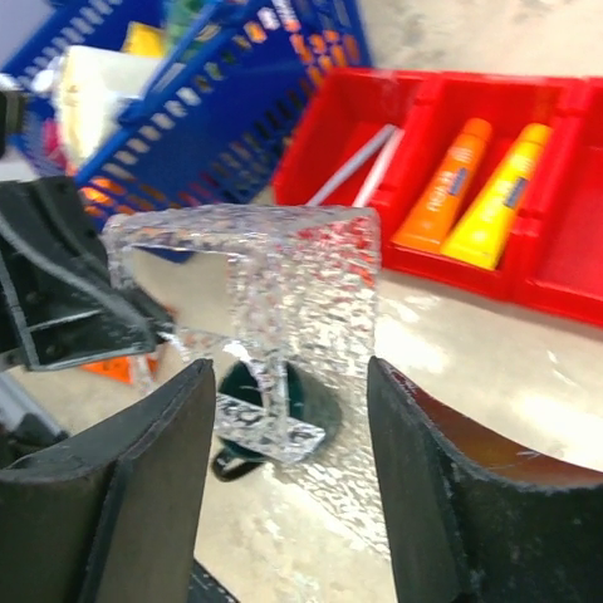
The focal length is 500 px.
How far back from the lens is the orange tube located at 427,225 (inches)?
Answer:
17.2 inches
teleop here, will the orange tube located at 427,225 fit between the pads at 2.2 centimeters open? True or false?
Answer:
false
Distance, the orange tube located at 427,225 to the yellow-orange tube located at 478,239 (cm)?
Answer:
4.6 centimeters
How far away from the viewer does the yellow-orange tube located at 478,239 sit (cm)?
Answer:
41.3 centimeters
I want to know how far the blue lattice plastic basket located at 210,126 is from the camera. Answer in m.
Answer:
0.481 meters
